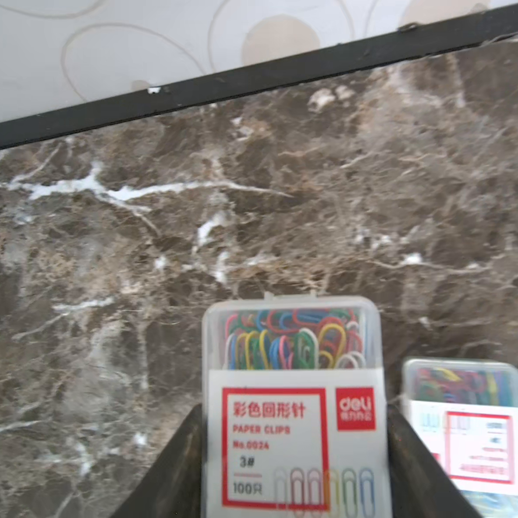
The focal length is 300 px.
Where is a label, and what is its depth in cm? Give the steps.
Pixel: (295, 425)
Endpoints: (207, 444), (386, 443)
Size in pixels = sqrt((386 - 207)^2 + (444 - 443)^2) = 179 px
Real size: about 4.7 cm
Depth = focal length * real size / size in pixels = 300 * 4.7 / 179 = 7.9 cm
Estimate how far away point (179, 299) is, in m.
0.190
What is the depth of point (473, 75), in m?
0.173
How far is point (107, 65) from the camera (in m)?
0.210
